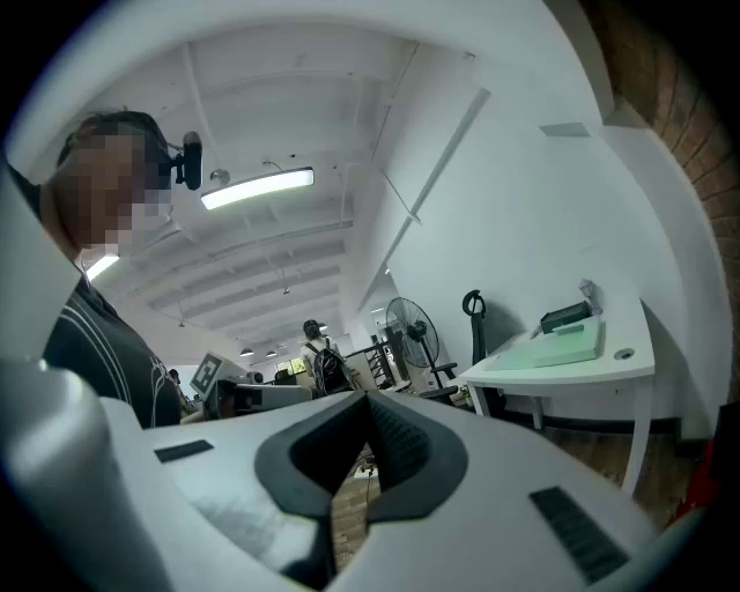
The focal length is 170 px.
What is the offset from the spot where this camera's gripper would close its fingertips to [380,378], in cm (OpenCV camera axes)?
(25.0, 183.0, 384.5)

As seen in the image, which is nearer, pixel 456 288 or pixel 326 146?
pixel 456 288

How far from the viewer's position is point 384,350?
3.85 metres

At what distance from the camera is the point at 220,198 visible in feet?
4.52

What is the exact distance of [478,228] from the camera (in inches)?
41.47

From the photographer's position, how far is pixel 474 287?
1.24m

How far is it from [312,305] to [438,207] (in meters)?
5.16

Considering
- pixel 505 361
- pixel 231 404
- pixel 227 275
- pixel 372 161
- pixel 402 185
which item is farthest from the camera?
pixel 227 275

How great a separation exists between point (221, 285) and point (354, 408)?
15.297 feet

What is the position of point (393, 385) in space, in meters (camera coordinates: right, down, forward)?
(0.512, 1.914, 3.645)

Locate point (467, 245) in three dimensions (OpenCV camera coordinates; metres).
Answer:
(0.732, -0.411, 1.185)

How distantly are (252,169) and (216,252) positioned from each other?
6.054 feet

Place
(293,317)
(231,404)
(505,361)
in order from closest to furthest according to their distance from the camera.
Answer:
(231,404) → (505,361) → (293,317)

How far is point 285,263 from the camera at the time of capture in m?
3.80

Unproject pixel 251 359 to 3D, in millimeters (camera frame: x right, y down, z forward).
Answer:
(-4183, 2070, 5243)

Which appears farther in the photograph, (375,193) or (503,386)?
(375,193)

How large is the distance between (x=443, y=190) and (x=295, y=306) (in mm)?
5331

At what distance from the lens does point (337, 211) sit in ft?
10.11

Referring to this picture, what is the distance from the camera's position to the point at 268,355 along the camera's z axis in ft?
18.38

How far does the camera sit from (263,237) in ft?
9.07

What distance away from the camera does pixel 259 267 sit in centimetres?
363.5

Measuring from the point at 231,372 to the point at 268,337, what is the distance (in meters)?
6.40

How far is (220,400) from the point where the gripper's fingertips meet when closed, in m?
0.20

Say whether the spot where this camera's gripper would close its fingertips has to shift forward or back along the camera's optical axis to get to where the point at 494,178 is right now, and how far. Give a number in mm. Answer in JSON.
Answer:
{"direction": "forward", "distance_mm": 702}

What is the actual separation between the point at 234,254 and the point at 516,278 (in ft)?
14.04

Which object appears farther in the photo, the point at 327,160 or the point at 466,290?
the point at 327,160

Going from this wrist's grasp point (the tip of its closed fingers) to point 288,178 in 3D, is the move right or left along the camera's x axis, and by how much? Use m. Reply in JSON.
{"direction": "left", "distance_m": 0.875}
